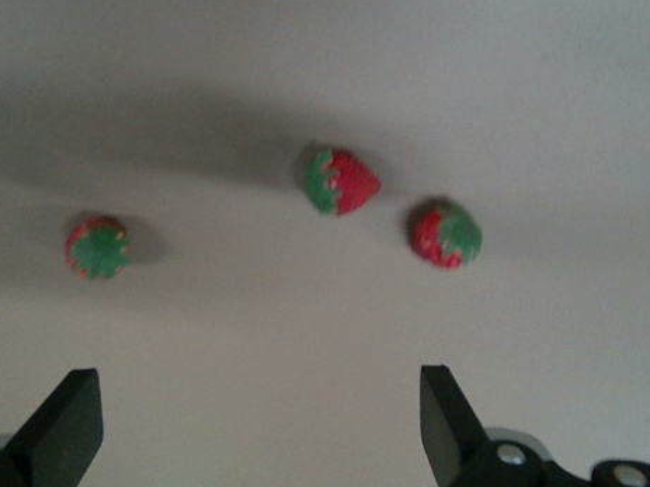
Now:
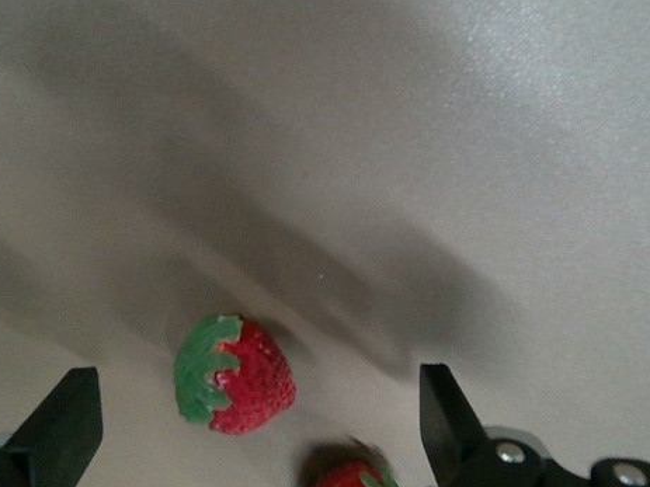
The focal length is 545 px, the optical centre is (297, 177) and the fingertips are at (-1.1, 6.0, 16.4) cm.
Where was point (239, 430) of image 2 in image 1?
[358, 211]
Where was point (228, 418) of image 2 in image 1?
[349, 206]
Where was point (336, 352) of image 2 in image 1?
[399, 152]
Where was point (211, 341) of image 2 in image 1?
[321, 170]
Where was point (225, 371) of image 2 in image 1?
[333, 178]
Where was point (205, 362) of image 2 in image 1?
[321, 178]
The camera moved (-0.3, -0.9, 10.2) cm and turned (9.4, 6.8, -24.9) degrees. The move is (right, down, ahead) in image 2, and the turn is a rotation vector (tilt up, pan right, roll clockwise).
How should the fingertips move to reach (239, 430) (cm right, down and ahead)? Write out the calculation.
In image 1: (358, 211)
Lens distortion: small
With the camera's turn undone = (358, 211) rotated by (-9.4, -6.8, 24.9) degrees = (256, 309)
Disparity in y = 309 − 430 = -121 px
Pixels from centre = 309 − 177 = 132 px
Depth = (focal length × move down − pixels from centre × move ahead) / disparity = (545 × (-0.9) − 132 × 10.2) / (-121) = (-490.5 − 1346.4) / (-121) = -1836.9 / (-121) = 15.2 cm
Right of the camera = (x − centre x) × depth / focal length = (239 − 297) × 15.2 / 545 = -1.6 cm
Down from the camera = (y − centre y) × depth / focal length = (430 − 177) × 15.2 / 545 = 7.1 cm
From the fingertips = (right, down, depth) − fingertips = (-1.6, 7.1, 15.2) − (-1.1, 6.0, 16.4) = (-0.5, 1.1, -1.2) cm
Between the fingers? yes
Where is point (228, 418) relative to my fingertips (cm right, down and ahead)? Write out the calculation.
In image 1: (349, 206)
Lens distortion: small
With the camera's turn undone = (349, 206) rotated by (-9.4, -6.8, 24.9) degrees = (250, 300)
Disparity in y = 300 − 418 = -118 px
Pixels from centre = 300 − 177 = 123 px
Depth = (focal length × move down − pixels from centre × move ahead) / disparity = (545 × (-0.9) − 123 × 10.2) / (-118) = (-490.5 − 1254.6) / (-118) = -1745.1 / (-118) = 14.8 cm
Right of the camera = (x − centre x) × depth / focal length = (228 − 297) × 14.8 / 545 = -1.9 cm
Down from the camera = (y − centre y) × depth / focal length = (418 − 177) × 14.8 / 545 = 6.5 cm
From the fingertips = (right, down, depth) − fingertips = (-1.9, 6.5, 14.8) − (-1.1, 6.0, 16.4) = (-0.8, 0.5, -1.6) cm
Between the fingers? yes
